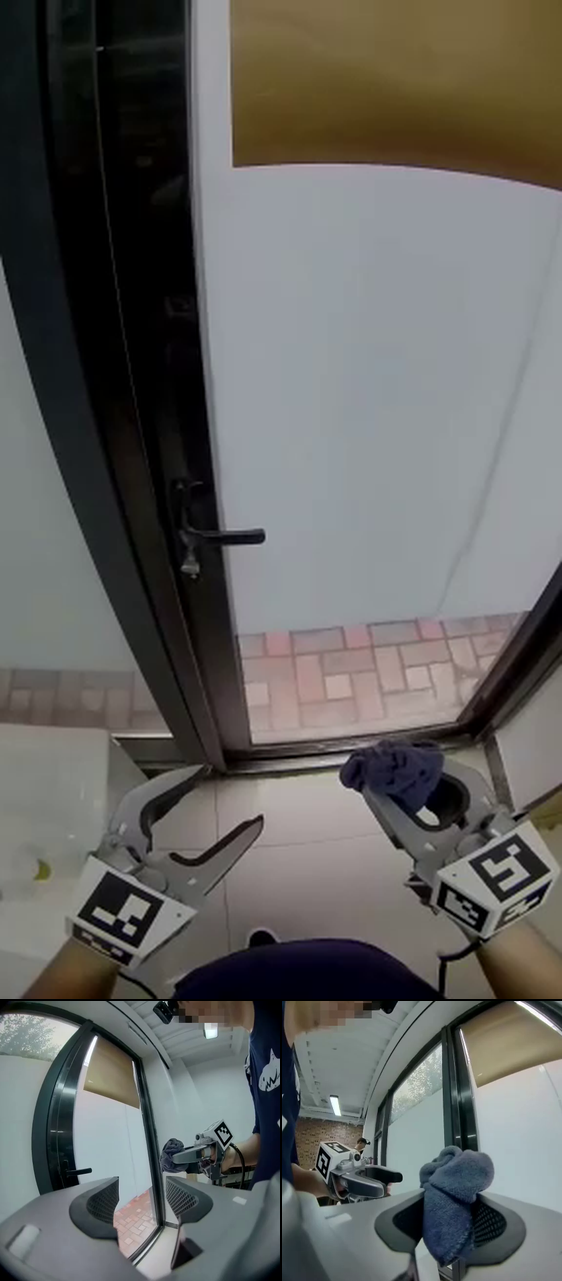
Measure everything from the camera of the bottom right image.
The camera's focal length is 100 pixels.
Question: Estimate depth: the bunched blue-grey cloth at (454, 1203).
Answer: 3.0 in

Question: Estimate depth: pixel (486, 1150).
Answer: 16.7 in

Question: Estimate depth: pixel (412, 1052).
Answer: 48.4 in

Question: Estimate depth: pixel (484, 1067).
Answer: 16.6 in

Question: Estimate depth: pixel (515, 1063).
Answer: 10.9 in

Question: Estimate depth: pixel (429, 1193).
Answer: 3.5 in

